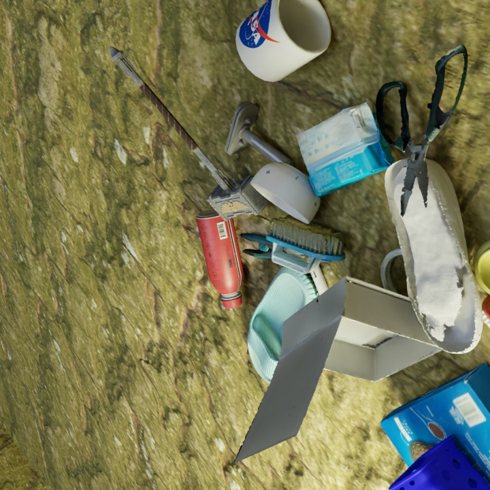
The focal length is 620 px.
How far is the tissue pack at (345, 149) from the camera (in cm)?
82.8
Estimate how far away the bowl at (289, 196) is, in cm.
90.9
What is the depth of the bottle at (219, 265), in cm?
110.6
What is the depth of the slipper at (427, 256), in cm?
76.5
